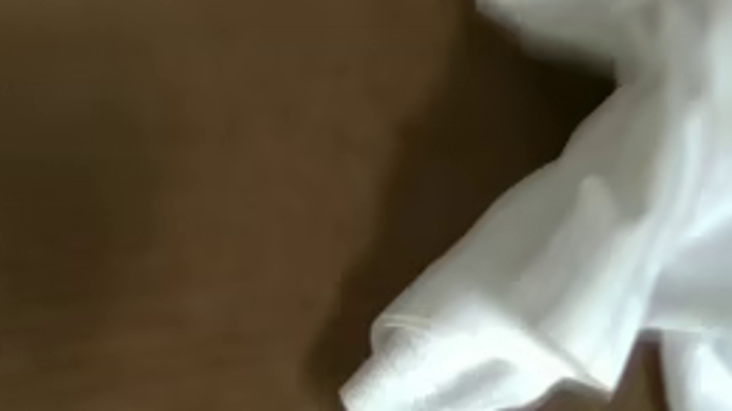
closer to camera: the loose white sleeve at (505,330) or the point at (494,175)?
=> The loose white sleeve at (505,330)
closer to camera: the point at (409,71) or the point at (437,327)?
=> The point at (437,327)
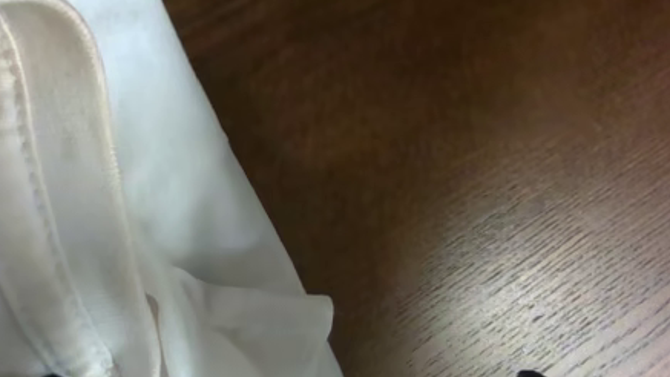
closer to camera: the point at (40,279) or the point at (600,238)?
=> The point at (40,279)
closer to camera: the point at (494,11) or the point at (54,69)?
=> The point at (54,69)
